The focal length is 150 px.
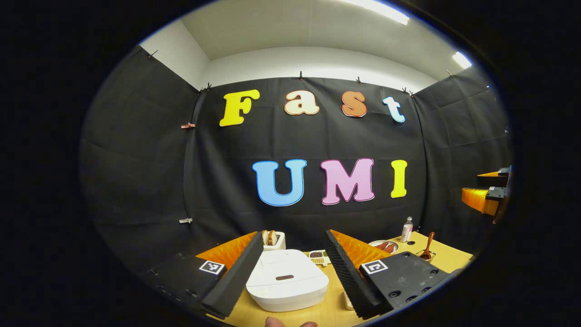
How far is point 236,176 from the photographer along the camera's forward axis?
0.885 m

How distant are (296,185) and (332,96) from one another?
757 mm

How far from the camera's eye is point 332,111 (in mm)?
897

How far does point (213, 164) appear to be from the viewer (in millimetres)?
878

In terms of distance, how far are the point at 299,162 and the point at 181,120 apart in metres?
0.919

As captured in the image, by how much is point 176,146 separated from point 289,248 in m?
1.092

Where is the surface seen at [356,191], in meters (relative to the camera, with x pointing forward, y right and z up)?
(0.840, 0.418, -0.184)

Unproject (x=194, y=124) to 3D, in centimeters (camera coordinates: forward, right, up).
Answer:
(90.4, -75.0, 37.2)

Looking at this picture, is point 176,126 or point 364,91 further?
point 364,91

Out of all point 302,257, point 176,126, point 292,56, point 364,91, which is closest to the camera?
point 302,257

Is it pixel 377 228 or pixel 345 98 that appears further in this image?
pixel 345 98

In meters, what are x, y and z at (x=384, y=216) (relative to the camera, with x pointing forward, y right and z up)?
(0.806, 0.656, -0.402)

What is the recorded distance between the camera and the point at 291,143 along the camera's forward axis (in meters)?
0.892

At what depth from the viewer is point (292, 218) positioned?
33.25 inches

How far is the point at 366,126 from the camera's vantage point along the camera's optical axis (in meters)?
0.874

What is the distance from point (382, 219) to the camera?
0.805 metres

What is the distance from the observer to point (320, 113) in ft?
2.963

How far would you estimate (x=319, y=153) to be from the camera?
34.63 inches

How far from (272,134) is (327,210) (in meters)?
0.651

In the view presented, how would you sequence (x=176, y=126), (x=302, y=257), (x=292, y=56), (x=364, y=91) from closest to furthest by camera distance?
(x=302, y=257) < (x=176, y=126) < (x=364, y=91) < (x=292, y=56)

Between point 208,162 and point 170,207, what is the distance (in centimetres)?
43.9

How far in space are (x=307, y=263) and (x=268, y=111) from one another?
993 mm
